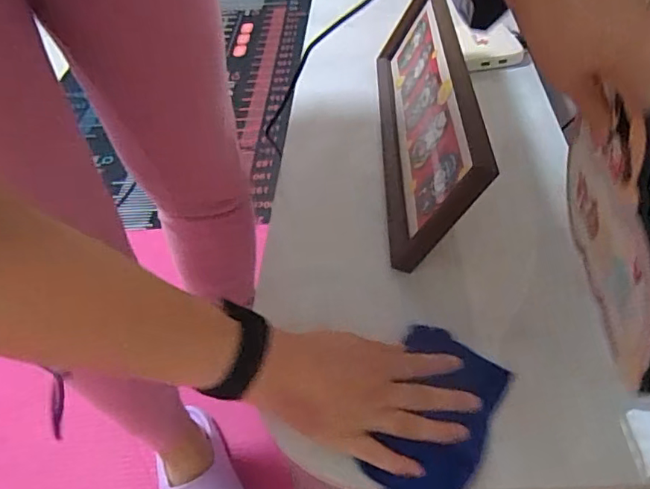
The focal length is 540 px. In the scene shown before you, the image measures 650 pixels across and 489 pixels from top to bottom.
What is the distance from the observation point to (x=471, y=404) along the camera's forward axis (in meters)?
0.422

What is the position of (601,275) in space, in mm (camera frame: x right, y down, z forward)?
(200, 22, 369)

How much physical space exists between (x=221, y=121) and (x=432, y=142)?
0.230 m

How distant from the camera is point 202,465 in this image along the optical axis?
31.17 inches

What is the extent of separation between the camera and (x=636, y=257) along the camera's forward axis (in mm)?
295

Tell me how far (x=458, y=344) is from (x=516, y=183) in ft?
0.839

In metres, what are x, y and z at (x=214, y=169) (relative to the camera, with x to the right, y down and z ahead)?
(-0.117, -0.083, 0.600)

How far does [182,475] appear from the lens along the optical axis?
2.572 feet

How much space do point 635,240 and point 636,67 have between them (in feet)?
0.332

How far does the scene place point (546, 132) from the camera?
0.672 m

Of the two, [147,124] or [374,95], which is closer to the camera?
[147,124]

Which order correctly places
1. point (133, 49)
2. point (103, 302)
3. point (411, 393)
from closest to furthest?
point (103, 302) < point (411, 393) < point (133, 49)

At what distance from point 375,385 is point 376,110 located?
439 millimetres

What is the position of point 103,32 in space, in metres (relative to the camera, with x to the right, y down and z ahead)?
(-0.203, -0.199, 0.523)

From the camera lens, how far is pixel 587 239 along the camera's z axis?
0.405 metres

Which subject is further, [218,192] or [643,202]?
[218,192]

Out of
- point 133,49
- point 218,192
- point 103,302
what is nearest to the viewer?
point 103,302

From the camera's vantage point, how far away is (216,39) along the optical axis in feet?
1.869

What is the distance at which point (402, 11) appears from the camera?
75.6 centimetres

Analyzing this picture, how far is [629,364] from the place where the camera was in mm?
320

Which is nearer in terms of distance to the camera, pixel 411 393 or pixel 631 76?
pixel 631 76

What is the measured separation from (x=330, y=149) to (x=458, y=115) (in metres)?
0.238

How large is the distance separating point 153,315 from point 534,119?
1.826 ft
